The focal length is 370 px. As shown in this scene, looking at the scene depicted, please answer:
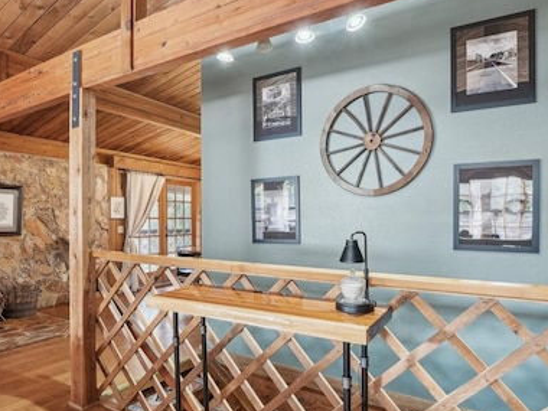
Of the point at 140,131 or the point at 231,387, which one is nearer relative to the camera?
the point at 231,387

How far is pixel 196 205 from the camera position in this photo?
286 inches

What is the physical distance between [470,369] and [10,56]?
447 centimetres

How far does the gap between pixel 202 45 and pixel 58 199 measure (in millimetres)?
4295

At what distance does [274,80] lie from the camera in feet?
10.2

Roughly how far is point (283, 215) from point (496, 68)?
5.51ft

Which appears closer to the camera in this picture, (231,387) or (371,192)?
(231,387)

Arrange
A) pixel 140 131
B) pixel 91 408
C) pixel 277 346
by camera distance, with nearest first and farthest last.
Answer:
pixel 277 346
pixel 91 408
pixel 140 131

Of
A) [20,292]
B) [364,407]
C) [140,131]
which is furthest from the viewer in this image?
[140,131]

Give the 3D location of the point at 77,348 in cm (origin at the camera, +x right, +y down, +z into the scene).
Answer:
(-125, 90, 224)

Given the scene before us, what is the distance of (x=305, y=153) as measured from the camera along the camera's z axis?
9.69ft

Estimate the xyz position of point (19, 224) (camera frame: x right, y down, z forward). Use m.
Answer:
(-3.28, 0.24, 4.56)

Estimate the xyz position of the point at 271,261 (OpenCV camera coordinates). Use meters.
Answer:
(-0.03, 0.47, 3.06)

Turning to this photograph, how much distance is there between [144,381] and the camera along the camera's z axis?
7.21 feet

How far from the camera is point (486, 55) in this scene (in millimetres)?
2375

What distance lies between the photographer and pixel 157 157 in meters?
6.33

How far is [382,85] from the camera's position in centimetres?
267

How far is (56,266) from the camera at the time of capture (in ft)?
16.2

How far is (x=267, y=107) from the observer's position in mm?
3148

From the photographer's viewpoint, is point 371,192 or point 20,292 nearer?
point 371,192

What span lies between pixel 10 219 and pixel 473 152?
5.04 m

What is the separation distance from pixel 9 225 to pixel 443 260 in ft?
15.9

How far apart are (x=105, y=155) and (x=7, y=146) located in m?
1.28
